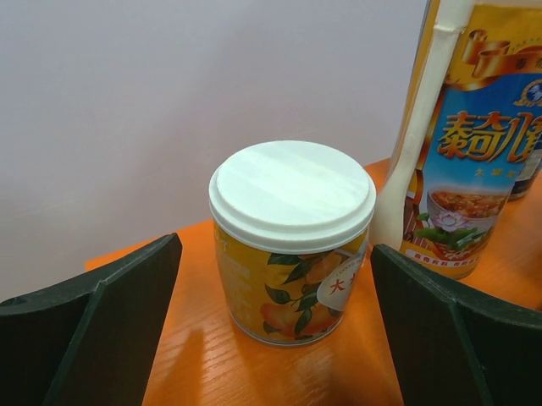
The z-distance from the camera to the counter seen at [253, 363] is 148 mm.
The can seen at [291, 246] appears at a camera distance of 111 mm.
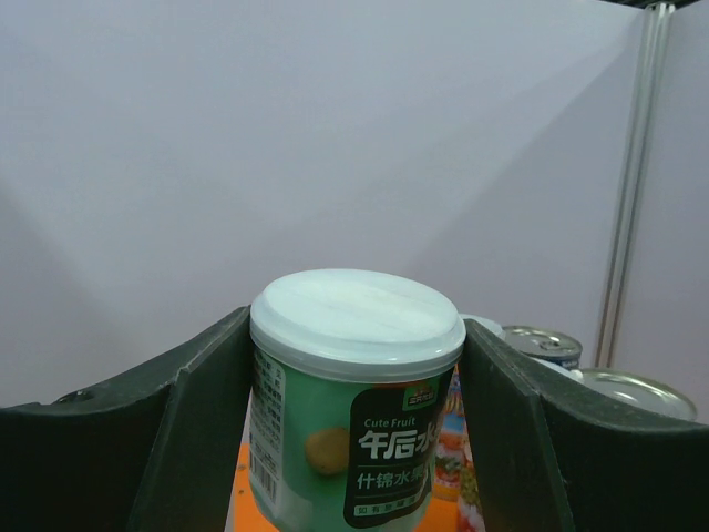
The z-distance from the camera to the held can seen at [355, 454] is 117 mm.
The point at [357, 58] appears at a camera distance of 642 mm.
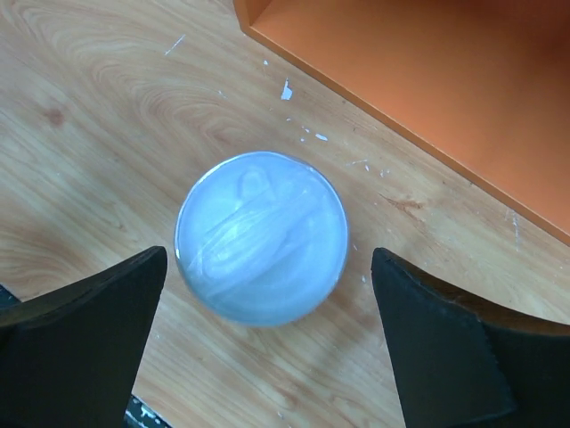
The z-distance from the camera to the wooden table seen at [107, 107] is 255 mm.
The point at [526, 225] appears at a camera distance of 224 mm.
